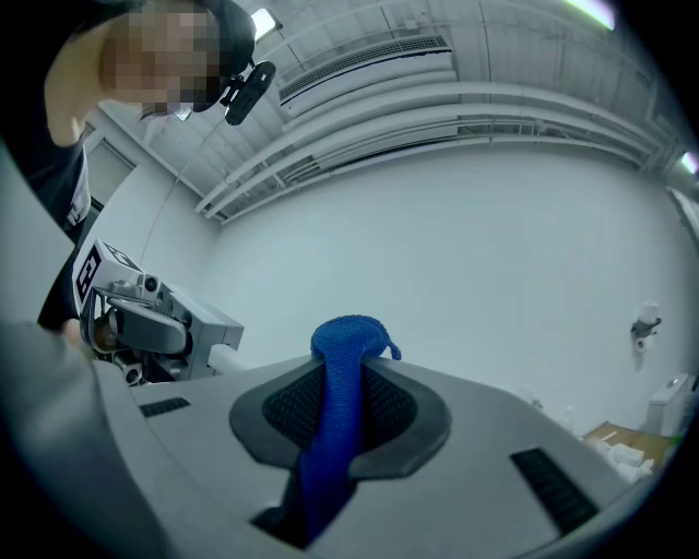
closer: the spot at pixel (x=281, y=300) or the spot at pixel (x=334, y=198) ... The spot at pixel (x=281, y=300)
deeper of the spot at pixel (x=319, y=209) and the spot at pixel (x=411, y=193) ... The spot at pixel (x=319, y=209)
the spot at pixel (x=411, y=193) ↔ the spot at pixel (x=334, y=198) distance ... 60 cm
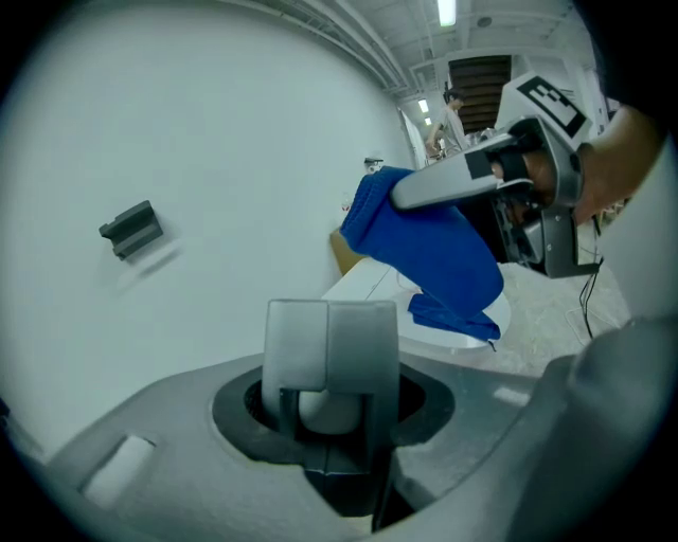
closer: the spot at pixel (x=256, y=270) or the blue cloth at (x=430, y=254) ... The blue cloth at (x=430, y=254)
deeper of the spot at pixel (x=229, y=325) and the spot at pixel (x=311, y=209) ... The spot at pixel (x=311, y=209)
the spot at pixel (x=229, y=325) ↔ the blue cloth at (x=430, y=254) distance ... 69 cm
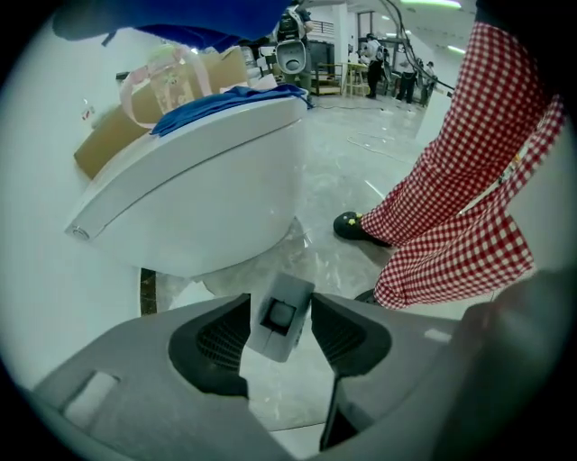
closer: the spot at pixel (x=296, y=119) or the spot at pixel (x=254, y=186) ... The spot at pixel (x=296, y=119)
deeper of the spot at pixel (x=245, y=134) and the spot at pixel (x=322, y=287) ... The spot at pixel (x=322, y=287)
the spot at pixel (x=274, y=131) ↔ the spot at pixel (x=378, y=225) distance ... 39 cm
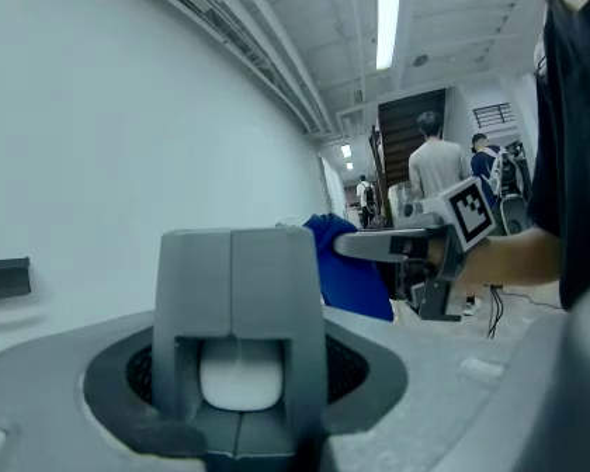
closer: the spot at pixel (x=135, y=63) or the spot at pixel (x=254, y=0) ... The spot at pixel (x=135, y=63)
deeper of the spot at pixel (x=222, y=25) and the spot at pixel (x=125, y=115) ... The spot at pixel (x=222, y=25)
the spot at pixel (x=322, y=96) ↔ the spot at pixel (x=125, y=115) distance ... 296 cm
